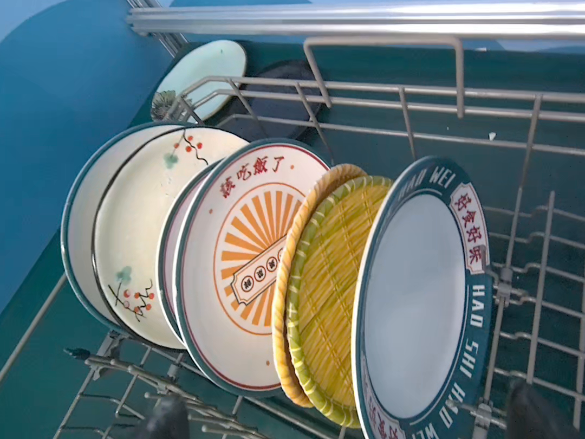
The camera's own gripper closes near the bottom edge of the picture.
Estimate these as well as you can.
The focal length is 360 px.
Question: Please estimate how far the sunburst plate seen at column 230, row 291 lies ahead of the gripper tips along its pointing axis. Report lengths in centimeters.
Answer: around 16.8 centimeters

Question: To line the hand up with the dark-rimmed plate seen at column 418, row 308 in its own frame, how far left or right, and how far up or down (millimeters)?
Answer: right: 64 millimeters and down: 104 millimeters

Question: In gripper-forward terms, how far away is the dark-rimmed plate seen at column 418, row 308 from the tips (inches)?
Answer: around 5.9 inches

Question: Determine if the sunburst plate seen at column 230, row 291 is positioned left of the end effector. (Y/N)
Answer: Y

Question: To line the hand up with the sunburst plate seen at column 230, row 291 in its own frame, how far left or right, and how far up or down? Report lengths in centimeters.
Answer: left: 8.2 centimeters and down: 10.3 centimeters

